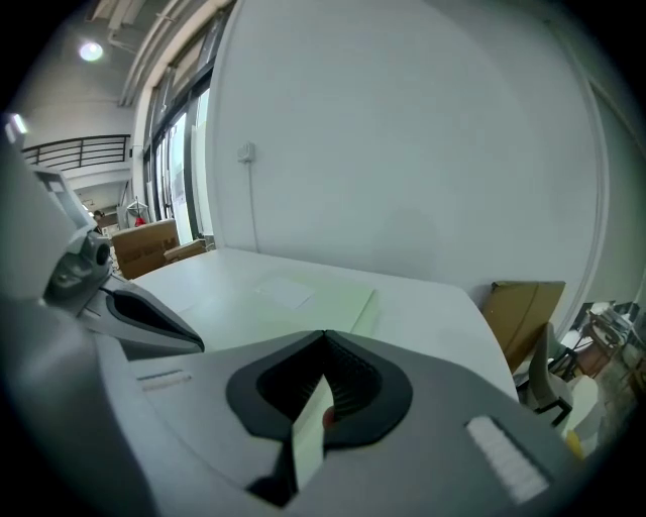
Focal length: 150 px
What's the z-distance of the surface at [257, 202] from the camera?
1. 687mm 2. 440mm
1
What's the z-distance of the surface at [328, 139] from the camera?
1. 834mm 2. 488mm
2
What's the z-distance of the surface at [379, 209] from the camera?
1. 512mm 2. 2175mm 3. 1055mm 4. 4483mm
1
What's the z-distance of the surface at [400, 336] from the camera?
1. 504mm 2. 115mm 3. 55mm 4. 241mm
4
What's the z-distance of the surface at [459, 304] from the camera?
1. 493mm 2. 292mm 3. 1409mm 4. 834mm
2
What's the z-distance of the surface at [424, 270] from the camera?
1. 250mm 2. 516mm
2
